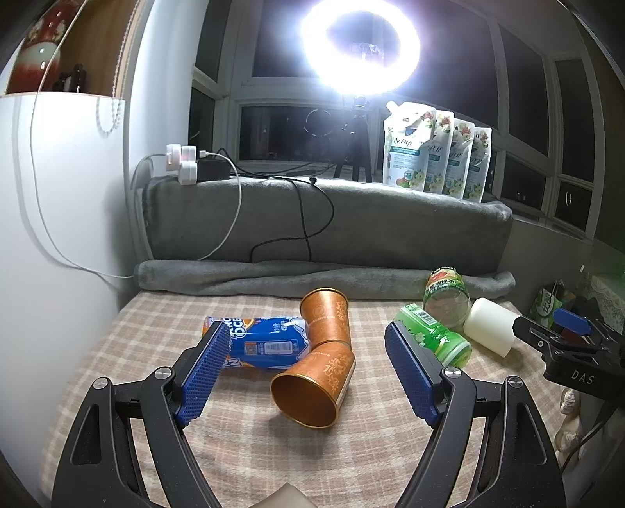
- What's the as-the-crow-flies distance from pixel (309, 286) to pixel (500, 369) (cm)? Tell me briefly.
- Going straight from pixel (309, 286) to pixel (500, 369) covers 35.4 cm.
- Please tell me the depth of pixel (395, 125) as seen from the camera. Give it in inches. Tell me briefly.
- From the viewpoint of this photo, pixel (395, 125) is 18.8 in away.
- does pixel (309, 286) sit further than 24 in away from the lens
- No
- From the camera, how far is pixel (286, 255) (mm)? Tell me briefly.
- Seen from the camera, pixel (286, 255) lies at a depth of 436 mm.
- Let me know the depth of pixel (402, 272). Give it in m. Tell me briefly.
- Pixel (402, 272) appears at a camera distance of 0.426 m.
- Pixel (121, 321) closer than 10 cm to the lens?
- No
